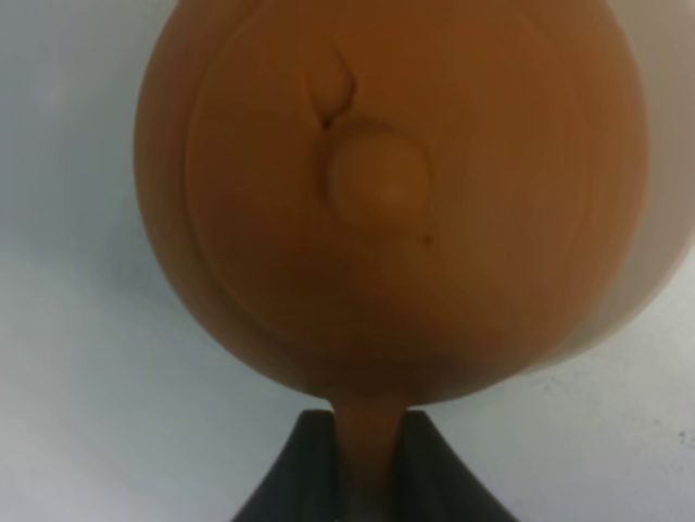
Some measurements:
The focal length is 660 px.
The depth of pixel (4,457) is 207 mm.
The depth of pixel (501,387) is 179 mm.
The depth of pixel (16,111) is 172 mm.
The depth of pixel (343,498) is 104 mm.
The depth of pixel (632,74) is 159 mm.
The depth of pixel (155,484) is 203 mm.
